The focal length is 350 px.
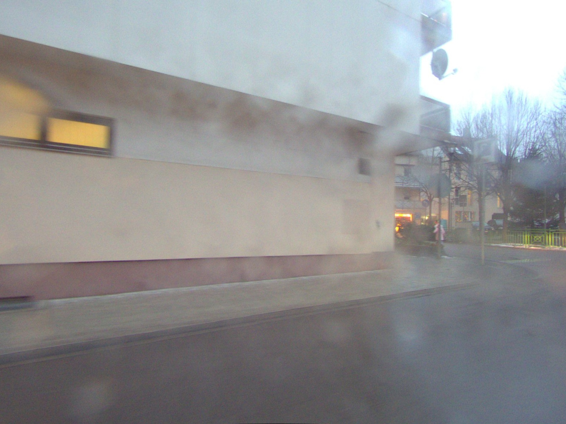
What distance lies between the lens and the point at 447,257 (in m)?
12.3

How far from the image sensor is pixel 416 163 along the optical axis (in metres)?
44.3

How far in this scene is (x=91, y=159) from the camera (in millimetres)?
6140

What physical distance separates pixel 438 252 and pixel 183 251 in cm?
1020

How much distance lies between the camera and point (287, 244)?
830 cm

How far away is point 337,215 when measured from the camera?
9.15m

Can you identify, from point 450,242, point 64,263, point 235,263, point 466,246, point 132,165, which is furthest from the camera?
point 450,242

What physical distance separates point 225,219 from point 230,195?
0.51m

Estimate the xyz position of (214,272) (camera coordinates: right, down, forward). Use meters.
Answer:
(-1.45, 1.23, 7.36)

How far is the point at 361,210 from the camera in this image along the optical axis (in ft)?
31.6

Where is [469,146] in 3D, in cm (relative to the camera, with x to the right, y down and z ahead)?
(635, -213, 1192)

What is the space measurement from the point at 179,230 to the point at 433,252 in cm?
1040

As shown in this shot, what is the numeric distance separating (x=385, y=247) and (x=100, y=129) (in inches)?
306

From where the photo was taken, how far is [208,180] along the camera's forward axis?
7.28 meters

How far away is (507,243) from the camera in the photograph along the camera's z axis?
1894cm

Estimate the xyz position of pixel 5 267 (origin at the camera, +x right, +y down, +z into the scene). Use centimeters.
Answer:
(-440, 84, 547)

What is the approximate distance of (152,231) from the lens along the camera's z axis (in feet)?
21.9

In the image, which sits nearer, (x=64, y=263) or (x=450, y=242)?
(x=64, y=263)

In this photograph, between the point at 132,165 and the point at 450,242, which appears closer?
the point at 132,165

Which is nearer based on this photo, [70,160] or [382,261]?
[70,160]

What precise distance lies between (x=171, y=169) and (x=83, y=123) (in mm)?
1675

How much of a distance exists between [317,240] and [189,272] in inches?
130

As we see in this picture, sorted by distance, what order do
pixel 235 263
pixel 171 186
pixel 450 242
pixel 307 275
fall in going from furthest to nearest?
pixel 450 242, pixel 307 275, pixel 235 263, pixel 171 186
